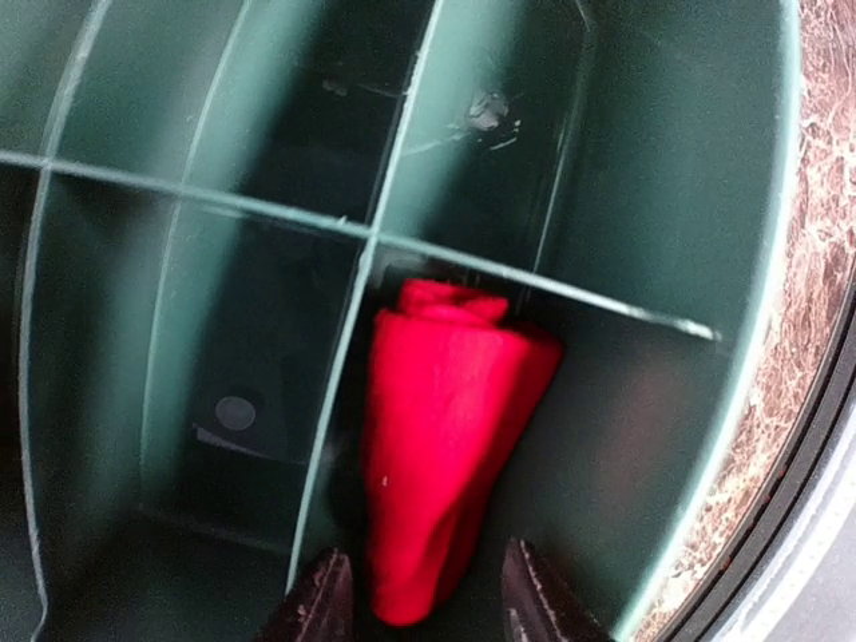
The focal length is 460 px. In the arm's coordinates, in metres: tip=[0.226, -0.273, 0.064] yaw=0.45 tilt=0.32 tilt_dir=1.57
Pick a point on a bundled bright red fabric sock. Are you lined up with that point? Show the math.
Bundled bright red fabric sock: at (459, 380)
Going straight down, the gripper lands at: (418, 533)
Gap right in the picture ≈ 0.009 m
Gap up in the picture ≈ 0.038 m
Picture right, in the arm's axes = (cos(yaw), sin(yaw)) = (cos(0.45), sin(0.45)) = (0.900, 0.435)
Picture up, in the arm's axes = (-sin(yaw), cos(yaw)) = (-0.435, 0.900)
Move = gap right × picture right + gap up × picture up = 0.009 × (0.900, 0.435) + 0.038 × (-0.435, 0.900) = (-0.008, 0.038) m
Goal = tip + move = (0.226, -0.273) + (-0.008, 0.038) = (0.218, -0.235) m
Length of the move = √((-0.008)² + 0.038²) = 0.039 m
Lined up (within 0.02 m)? 0.039 ≥ 0.02, so no
